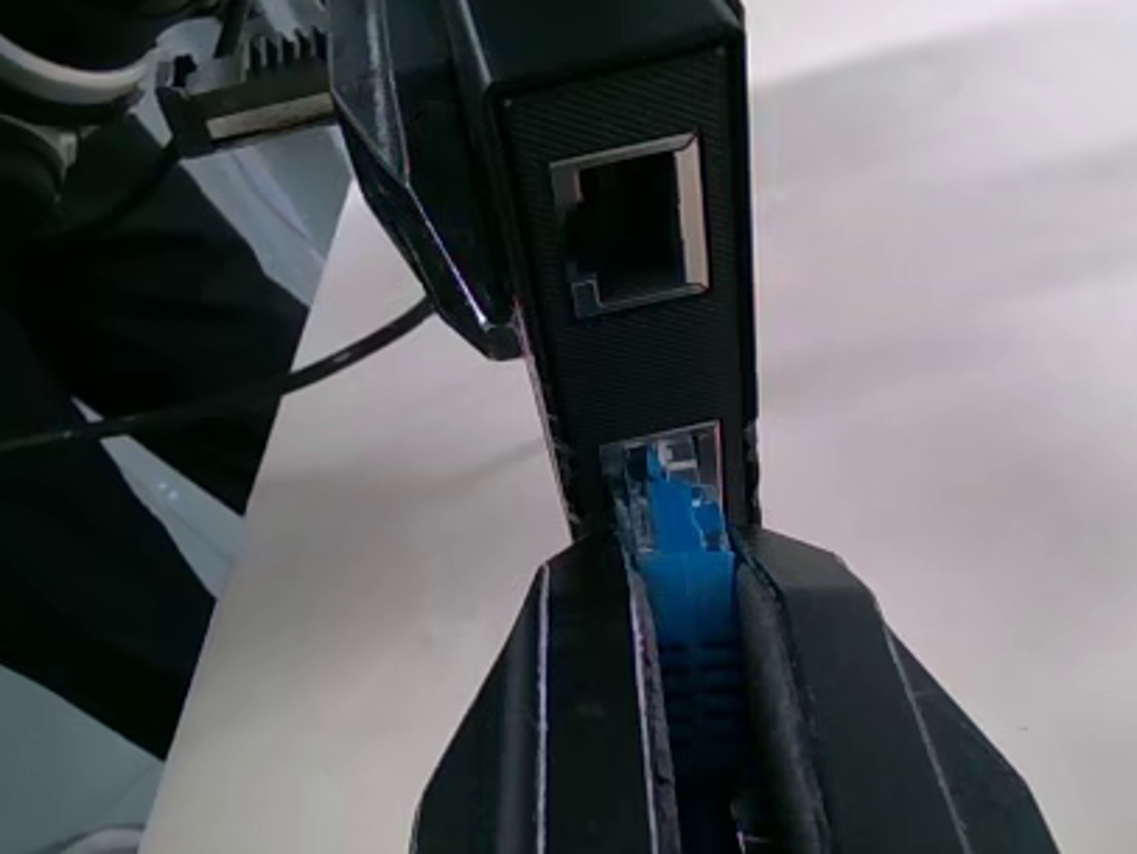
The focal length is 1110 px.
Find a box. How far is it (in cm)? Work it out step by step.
Location: (603, 169)
Opposite edges: (503, 219), (745, 172)
Span in pixels = sqrt((745 - 503)**2 + (219 - 172)**2) = 247 px
Real span ~ 1.9 cm
Depth = focal length * real span / span in pixels = 1110 * 1.9 / 247 = 8.5 cm
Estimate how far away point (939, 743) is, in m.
0.066
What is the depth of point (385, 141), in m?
0.104
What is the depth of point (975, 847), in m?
0.061
